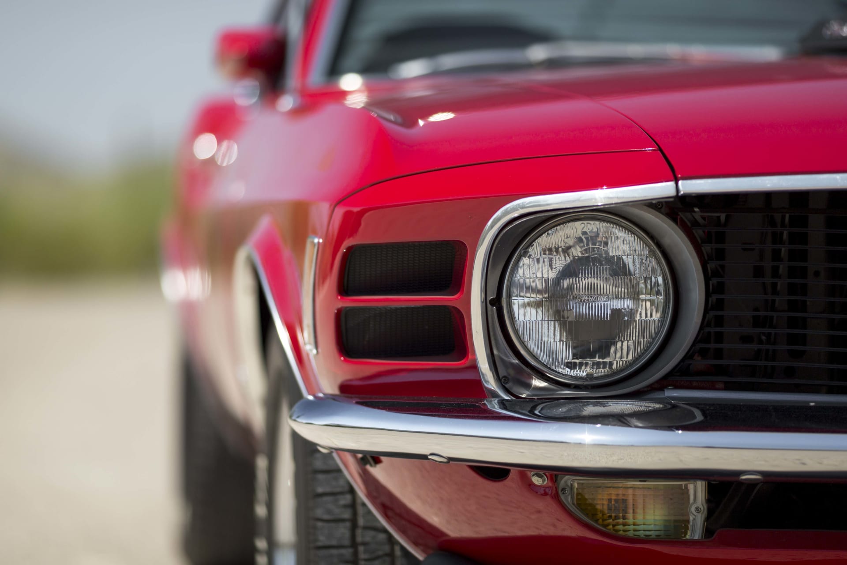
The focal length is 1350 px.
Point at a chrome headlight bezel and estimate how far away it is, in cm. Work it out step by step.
Location: (661, 356)
Edges: (474, 338), (701, 270)
Apparent size = sqrt((701 - 474)**2 + (338 - 270)**2) = 237 px
Actual size ~ 24.8 cm
Depth = focal length * actual size / apparent size = 1350 * 24.8 / 237 = 141.3 cm
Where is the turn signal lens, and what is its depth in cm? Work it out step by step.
Location: (638, 506)
Edges: (559, 495), (705, 515)
Apparent size = sqrt((705 - 559)**2 + (515 - 495)**2) = 147 px
Actual size ~ 15.2 cm
Depth = focal length * actual size / apparent size = 1350 * 15.2 / 147 = 139.6 cm
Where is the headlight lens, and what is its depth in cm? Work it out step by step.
Location: (589, 298)
Edges: (570, 381), (605, 215)
Apparent size = sqrt((605 - 570)**2 + (381 - 215)**2) = 170 px
Actual size ~ 17.8 cm
Depth = focal length * actual size / apparent size = 1350 * 17.8 / 170 = 141.4 cm
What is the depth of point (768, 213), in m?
1.400
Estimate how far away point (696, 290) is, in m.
1.405
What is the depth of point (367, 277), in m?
1.443
